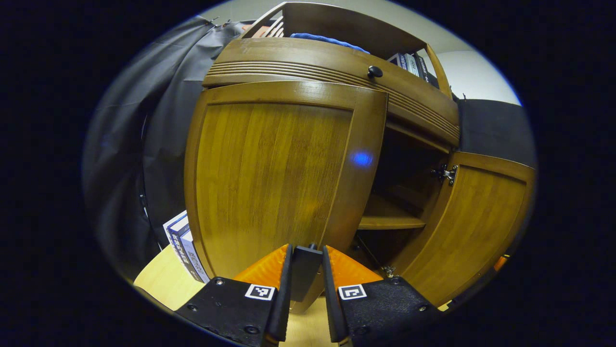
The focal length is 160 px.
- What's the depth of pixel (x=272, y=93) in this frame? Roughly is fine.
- 0.14 m
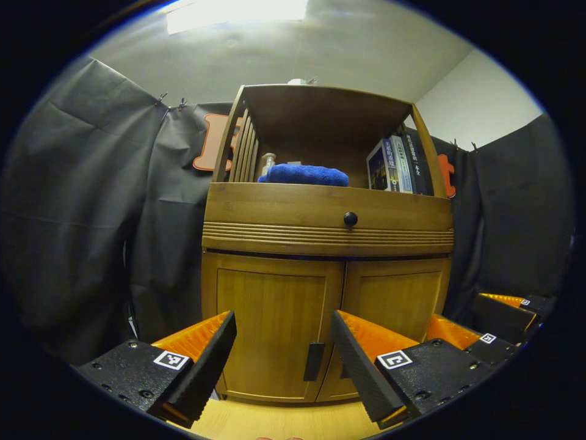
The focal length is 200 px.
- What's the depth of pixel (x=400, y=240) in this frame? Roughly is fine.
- 0.32 m
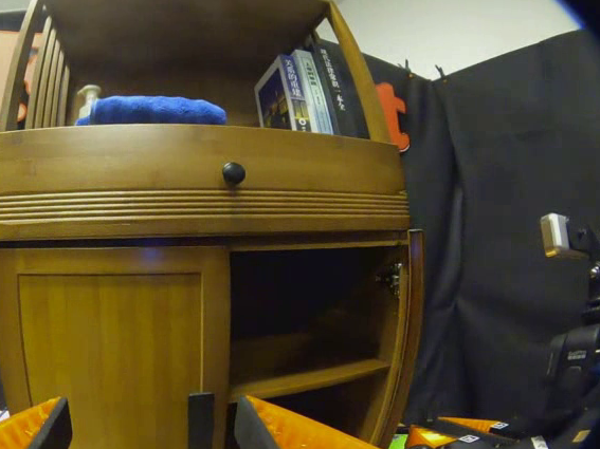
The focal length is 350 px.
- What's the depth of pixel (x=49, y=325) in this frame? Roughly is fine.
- 0.26 m
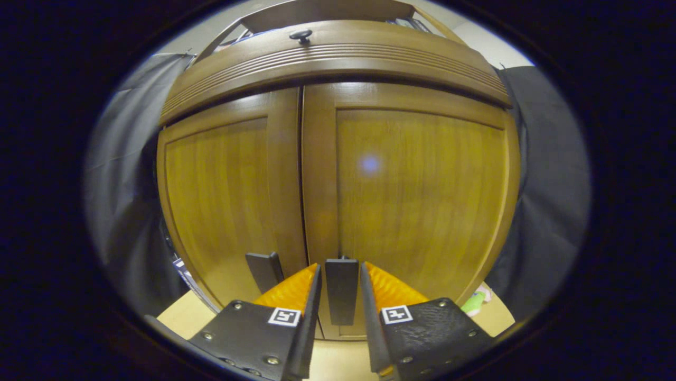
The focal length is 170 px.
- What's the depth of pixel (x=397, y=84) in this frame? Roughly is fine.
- 0.12 m
